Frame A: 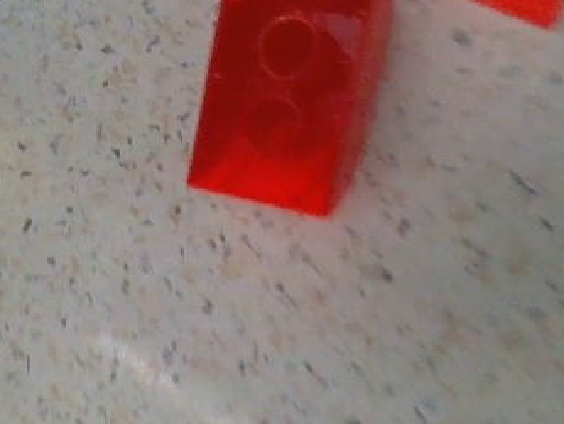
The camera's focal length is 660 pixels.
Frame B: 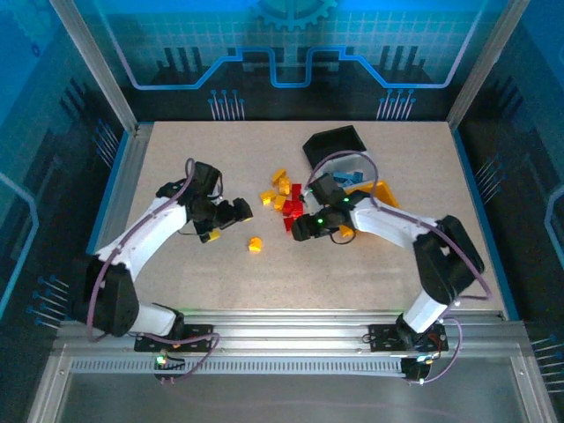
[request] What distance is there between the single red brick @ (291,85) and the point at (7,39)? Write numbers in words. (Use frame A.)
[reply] ten centimetres
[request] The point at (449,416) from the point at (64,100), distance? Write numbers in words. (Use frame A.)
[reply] thirteen centimetres
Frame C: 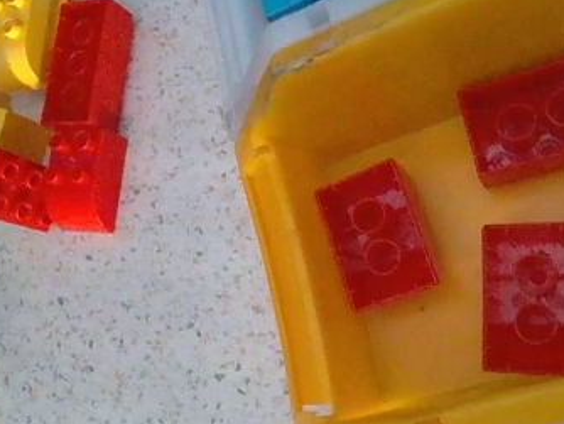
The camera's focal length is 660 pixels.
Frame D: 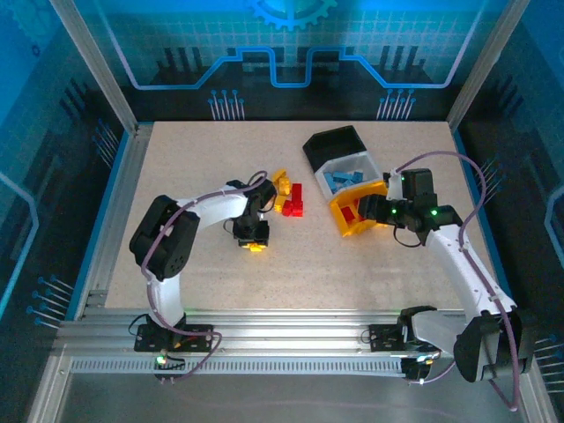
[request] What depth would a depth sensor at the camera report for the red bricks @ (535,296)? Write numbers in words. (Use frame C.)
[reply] twenty-one centimetres
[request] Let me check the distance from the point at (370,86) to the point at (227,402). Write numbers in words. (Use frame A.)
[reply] eight centimetres
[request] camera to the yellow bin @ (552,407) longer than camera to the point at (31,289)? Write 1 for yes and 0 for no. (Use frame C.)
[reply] 0
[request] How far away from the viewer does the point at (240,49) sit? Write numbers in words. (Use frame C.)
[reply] twenty-five centimetres
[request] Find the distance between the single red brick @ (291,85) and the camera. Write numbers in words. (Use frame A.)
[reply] thirteen centimetres
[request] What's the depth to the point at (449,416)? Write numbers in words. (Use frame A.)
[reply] fifteen centimetres
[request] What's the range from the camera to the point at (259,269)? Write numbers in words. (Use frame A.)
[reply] sixteen centimetres
